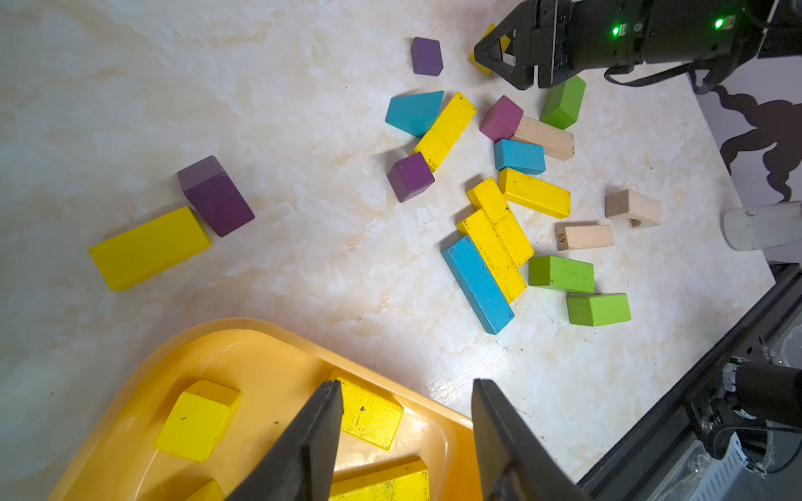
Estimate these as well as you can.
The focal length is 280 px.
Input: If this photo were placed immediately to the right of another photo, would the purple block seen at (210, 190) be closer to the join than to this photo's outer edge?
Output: Yes.
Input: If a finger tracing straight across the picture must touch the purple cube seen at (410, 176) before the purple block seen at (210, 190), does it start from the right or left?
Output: Right.
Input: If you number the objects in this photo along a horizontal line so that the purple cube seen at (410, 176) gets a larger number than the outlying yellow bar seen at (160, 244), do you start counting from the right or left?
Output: Left.
